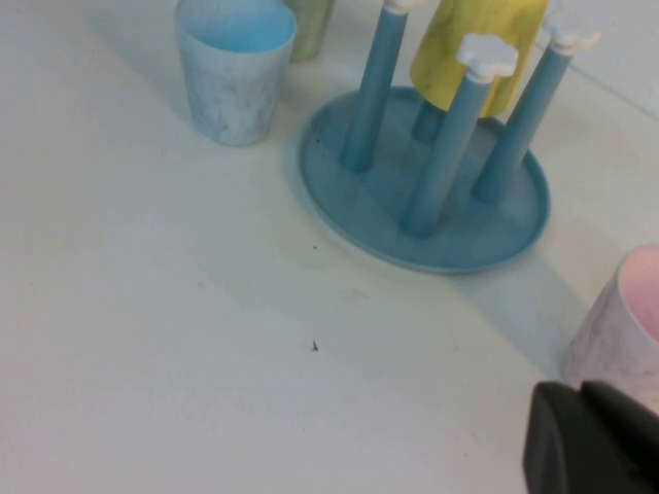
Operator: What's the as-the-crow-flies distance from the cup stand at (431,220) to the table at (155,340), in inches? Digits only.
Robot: 7.5
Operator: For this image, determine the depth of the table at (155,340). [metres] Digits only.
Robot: 0.348
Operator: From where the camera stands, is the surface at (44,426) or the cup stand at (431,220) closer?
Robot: surface at (44,426)
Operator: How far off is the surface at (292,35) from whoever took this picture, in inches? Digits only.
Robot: 15.9
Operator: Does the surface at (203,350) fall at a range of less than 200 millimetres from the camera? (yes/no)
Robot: No.
